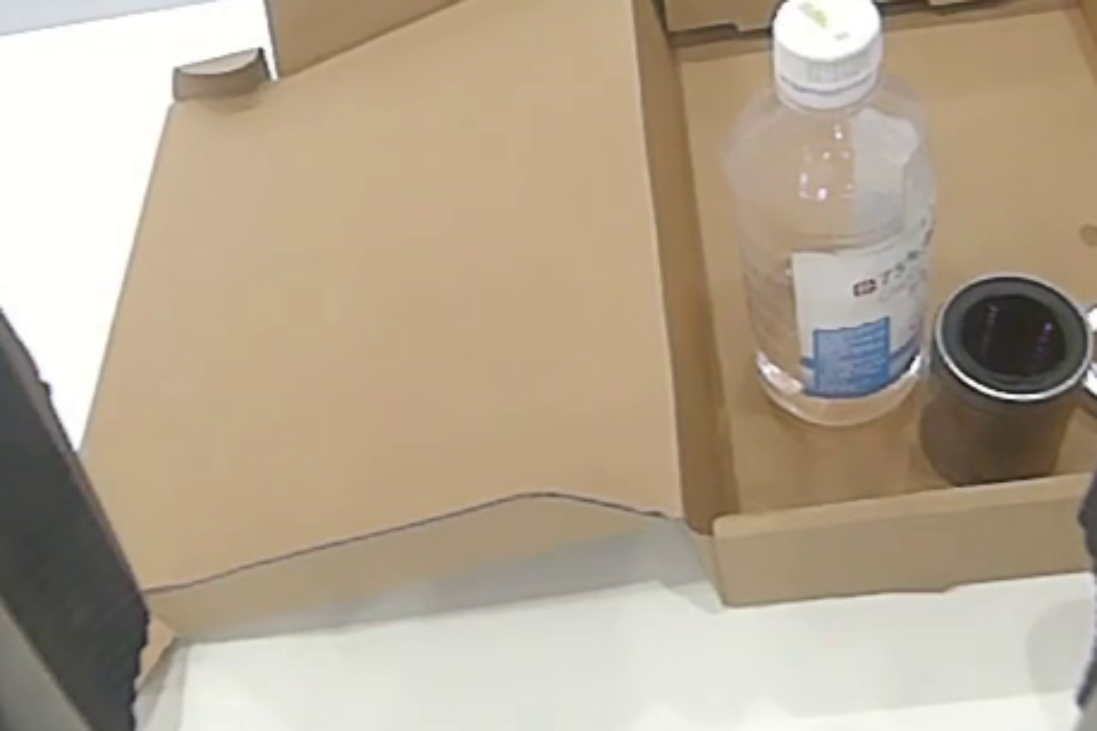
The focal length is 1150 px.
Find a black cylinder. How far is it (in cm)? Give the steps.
Position in the image: (1004, 376)
Opposite edges: (926, 369), (1074, 396)
Apparent size = sqrt((1074 - 926)^2 + (396 - 369)^2) = 150 px
Real size: about 4.6 cm
Distance = focal length * real size / apparent size = 1150 * 4.6 / 150 = 35.3 cm
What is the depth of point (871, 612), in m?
0.401
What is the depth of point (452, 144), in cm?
51.6
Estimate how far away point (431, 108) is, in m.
0.539
